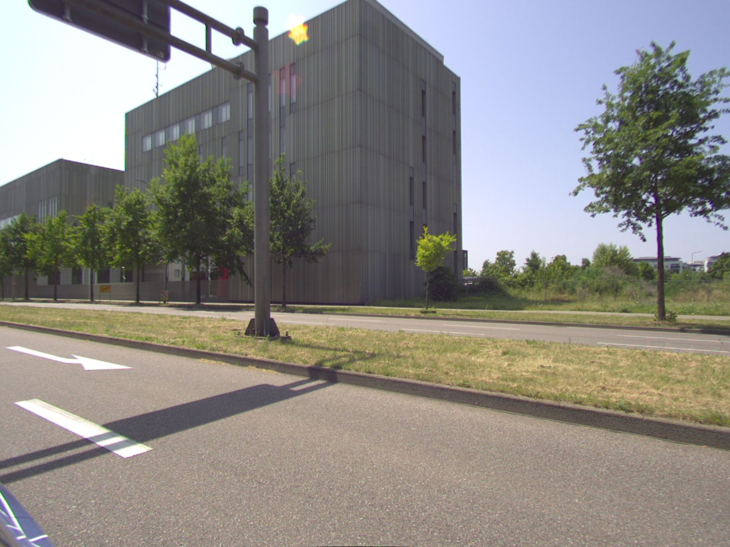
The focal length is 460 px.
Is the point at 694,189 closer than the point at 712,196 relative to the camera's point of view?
No

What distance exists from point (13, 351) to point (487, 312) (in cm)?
2064

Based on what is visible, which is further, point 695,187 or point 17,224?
point 17,224

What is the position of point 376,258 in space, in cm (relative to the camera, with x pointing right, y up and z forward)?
(94, 118, 3633)

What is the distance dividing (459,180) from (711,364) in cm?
4412

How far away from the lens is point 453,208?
156 feet

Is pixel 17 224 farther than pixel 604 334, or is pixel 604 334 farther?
pixel 17 224

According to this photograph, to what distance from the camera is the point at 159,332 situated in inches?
446

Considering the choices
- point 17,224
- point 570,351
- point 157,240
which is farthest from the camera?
point 17,224

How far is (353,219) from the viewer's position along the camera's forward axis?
35.1 metres

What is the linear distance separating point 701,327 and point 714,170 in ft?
17.1

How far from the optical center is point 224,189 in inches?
1513

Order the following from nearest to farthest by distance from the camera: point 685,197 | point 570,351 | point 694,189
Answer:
1. point 570,351
2. point 685,197
3. point 694,189

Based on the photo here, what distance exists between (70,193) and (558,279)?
242 ft

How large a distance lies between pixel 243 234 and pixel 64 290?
5015cm

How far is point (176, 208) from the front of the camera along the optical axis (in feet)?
106

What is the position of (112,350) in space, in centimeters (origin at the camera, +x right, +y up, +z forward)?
(-555, -164, 998)

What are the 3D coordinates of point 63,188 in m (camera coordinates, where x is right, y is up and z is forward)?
(-47.89, 13.13, 72.04)

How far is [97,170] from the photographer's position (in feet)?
249

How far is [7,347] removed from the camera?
10.7 m

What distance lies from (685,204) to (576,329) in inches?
243

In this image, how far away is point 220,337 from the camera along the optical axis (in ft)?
32.4

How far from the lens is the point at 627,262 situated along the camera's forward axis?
75.8 m
